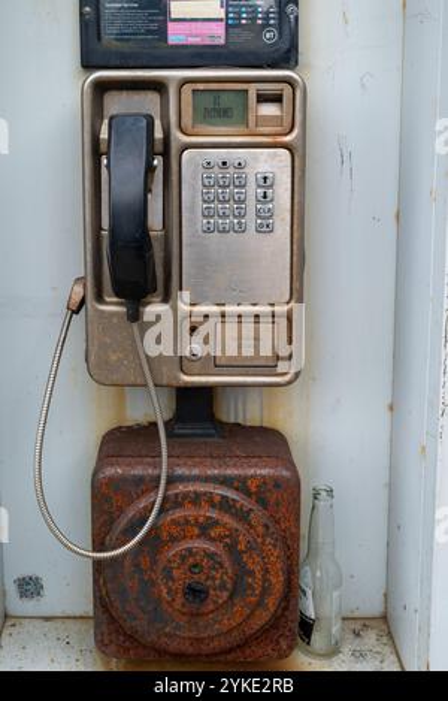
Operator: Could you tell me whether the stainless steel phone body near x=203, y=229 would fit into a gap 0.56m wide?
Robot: yes
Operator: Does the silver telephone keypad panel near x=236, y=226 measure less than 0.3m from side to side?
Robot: yes
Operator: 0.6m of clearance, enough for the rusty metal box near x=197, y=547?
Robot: yes
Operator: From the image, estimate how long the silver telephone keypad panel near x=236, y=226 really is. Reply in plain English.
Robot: My estimate is 0.19m.
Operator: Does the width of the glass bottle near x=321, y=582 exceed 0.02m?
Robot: yes
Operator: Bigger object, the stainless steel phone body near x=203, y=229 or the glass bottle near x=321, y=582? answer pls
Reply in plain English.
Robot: bigger is the stainless steel phone body
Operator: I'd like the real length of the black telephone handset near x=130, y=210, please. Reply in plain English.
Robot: I'd guess 0.25m.
